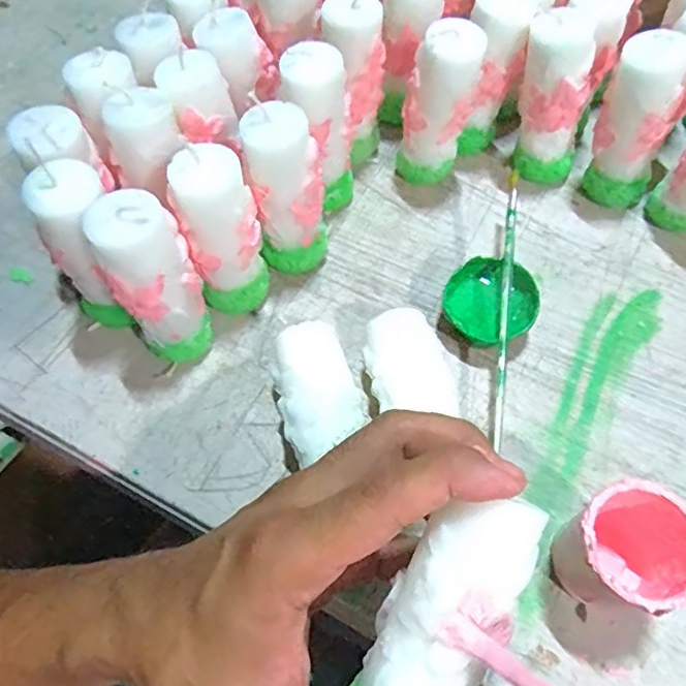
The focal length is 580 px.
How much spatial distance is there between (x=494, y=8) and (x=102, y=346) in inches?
12.35

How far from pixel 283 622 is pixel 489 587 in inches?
2.62

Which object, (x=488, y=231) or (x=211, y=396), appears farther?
(x=488, y=231)

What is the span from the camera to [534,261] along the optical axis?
38.7 cm

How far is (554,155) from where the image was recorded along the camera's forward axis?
39.8 cm

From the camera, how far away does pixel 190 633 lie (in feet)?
0.646

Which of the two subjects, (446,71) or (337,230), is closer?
(446,71)

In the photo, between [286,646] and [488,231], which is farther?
[488,231]

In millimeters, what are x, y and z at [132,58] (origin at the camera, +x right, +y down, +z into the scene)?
(-121, -164, 336)

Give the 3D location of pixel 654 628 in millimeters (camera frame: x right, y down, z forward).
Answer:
(149, 137, 280)

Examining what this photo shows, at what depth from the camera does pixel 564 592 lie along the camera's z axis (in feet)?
0.956

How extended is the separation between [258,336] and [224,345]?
0.85 inches

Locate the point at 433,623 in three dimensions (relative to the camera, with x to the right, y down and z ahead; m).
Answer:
(0.029, 0.089, 0.185)

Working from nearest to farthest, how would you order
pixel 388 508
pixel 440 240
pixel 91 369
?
pixel 388 508 < pixel 91 369 < pixel 440 240

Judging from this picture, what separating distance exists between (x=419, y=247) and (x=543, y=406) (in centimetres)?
13.1

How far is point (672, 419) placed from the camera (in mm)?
330

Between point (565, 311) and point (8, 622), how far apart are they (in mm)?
338

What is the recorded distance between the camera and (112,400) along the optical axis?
34.7 centimetres

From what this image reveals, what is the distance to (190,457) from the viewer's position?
12.93 inches

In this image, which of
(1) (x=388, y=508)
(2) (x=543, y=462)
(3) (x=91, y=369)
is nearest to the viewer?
(1) (x=388, y=508)

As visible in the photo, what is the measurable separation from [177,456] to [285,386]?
76 mm

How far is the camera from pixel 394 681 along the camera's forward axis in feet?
0.622

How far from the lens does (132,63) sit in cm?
33.6
